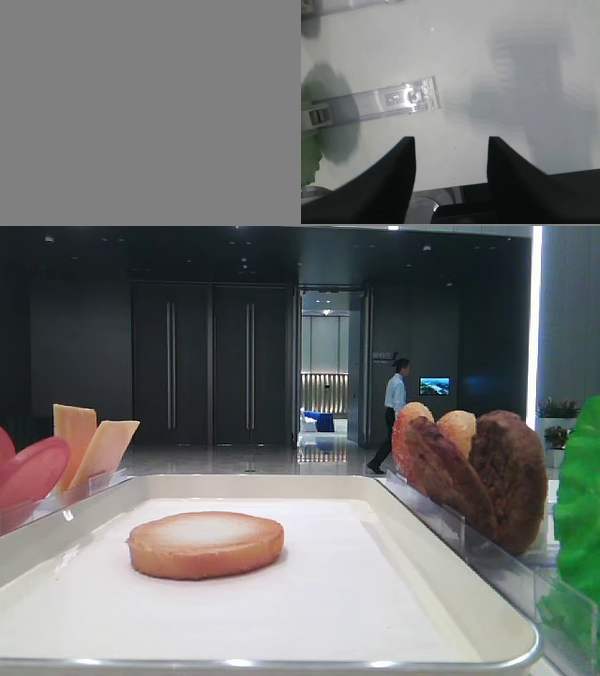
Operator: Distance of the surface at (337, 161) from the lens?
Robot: approximately 283mm
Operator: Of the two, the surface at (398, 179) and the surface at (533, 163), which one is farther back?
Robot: the surface at (533, 163)
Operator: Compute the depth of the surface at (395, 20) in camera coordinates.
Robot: approximately 255mm
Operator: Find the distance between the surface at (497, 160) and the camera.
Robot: approximately 101mm
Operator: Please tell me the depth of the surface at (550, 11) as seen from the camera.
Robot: approximately 241mm
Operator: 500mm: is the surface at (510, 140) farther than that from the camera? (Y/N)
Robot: N
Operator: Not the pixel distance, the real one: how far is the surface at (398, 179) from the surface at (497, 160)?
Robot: approximately 43mm
